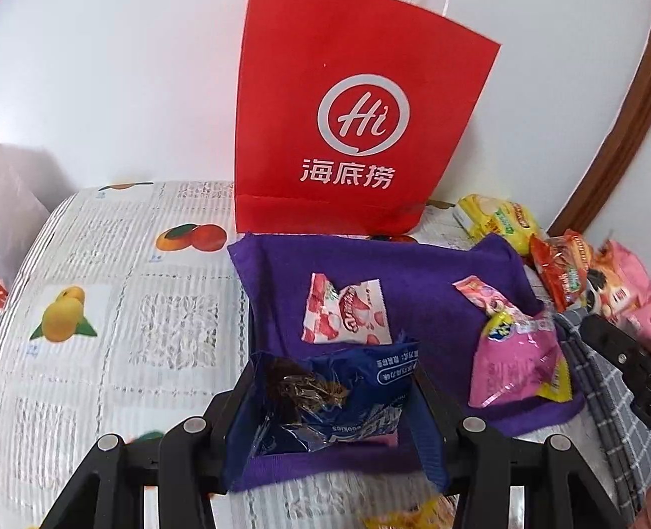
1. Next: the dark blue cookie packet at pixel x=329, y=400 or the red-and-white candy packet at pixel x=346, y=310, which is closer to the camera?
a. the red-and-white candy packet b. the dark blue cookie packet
b
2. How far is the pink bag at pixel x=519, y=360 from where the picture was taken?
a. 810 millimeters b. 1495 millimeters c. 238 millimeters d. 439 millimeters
c
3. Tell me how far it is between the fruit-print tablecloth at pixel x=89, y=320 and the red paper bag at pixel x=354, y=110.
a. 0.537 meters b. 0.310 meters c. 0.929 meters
b
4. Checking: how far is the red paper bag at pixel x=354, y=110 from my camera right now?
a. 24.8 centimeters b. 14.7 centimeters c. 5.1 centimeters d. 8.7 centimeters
a
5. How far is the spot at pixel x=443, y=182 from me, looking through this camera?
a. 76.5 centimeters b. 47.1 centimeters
b
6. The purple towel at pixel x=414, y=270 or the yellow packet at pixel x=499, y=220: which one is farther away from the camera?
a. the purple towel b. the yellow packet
b
